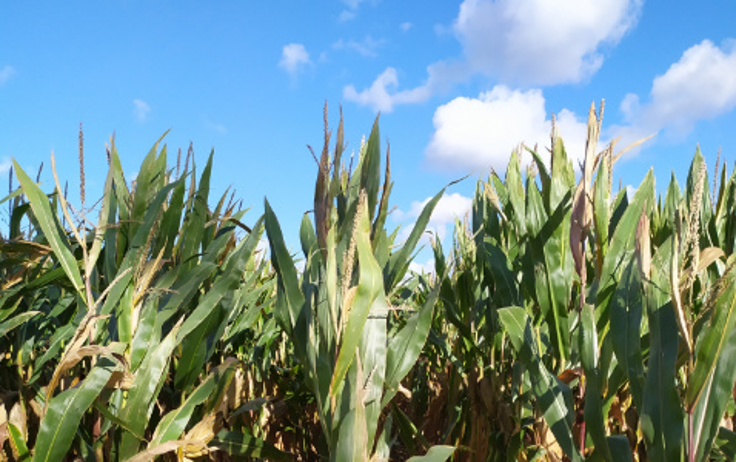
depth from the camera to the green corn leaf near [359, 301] 8.8 ft
